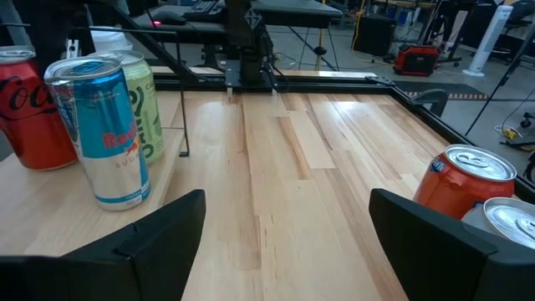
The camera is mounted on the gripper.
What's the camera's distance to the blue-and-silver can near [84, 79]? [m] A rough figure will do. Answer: About 0.20 metres from the camera.
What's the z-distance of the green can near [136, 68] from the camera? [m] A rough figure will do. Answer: Approximately 0.27 metres.
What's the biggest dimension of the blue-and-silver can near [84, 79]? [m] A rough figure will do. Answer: Probably 0.14 metres.
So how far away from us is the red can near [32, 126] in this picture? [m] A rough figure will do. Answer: Roughly 0.28 metres.
